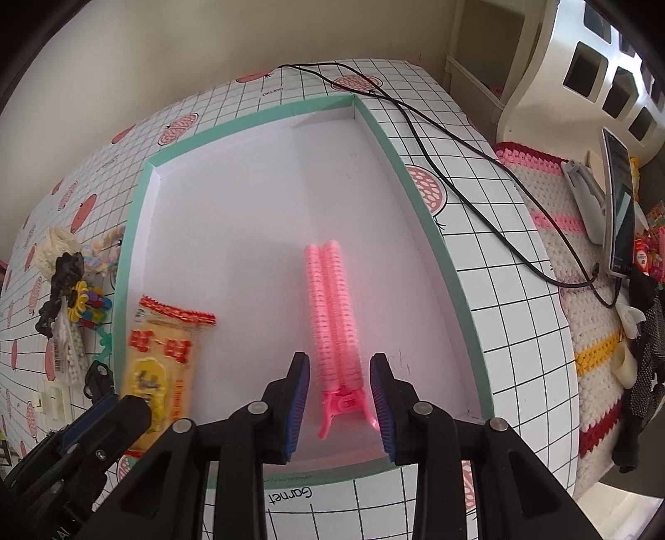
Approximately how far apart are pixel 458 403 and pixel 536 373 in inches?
2.71

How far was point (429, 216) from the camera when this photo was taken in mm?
147

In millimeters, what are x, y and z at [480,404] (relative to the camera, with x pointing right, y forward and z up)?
(79, 113, -62)

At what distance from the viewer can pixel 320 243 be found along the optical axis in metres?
0.173

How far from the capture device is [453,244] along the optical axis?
0.169 m

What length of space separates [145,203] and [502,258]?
0.321 m

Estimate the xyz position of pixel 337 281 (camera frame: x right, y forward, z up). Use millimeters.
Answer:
(1, 143, 5)

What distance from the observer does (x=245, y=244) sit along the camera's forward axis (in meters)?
0.177

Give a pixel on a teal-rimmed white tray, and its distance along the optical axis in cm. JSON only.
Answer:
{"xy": [137, 233], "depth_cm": 17.8}

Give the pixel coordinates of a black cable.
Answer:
[457,150]

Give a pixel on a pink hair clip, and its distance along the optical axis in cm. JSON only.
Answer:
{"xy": [335, 316], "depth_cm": 13.5}

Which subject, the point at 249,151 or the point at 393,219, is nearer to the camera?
the point at 393,219

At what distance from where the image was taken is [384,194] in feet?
0.599

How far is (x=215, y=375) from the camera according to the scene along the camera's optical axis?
0.486ft

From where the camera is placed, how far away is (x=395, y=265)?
16.4cm

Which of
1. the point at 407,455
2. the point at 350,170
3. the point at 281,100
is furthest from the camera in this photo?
the point at 281,100

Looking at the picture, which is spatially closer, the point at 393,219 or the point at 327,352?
the point at 327,352

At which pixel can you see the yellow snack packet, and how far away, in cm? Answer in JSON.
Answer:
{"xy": [162, 357], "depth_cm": 12.6}

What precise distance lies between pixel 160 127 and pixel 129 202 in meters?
0.168

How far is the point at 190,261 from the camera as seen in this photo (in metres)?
0.176

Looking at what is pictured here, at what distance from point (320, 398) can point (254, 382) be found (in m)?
0.043
